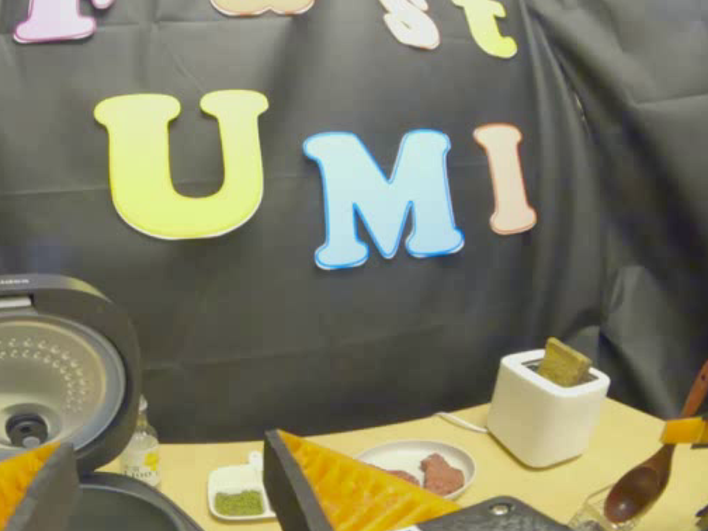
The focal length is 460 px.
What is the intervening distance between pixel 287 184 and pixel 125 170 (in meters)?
0.330

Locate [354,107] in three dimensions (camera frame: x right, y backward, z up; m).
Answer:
(0.021, -0.971, 0.399)

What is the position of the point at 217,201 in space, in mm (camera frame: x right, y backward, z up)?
(-260, -821, 139)

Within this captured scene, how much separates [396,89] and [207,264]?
0.651 metres

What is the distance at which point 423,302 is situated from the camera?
1.040 metres

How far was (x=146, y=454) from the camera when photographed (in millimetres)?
575

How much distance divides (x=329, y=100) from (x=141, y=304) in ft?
2.106

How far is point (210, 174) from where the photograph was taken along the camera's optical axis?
32.66 inches

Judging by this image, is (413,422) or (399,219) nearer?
(413,422)

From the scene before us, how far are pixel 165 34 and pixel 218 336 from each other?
747 mm

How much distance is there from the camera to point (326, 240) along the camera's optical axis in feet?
3.083

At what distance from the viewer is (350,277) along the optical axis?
96.6cm

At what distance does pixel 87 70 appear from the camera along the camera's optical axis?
28.03 inches

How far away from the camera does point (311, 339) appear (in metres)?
0.935

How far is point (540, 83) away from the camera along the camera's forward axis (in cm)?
122.1

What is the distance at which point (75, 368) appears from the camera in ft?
1.138

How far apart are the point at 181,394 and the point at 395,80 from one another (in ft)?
3.081

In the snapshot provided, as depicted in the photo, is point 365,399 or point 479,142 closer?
point 365,399

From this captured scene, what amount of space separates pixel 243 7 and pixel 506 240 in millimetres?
914

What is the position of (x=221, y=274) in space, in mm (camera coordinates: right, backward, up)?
(-258, -850, -22)
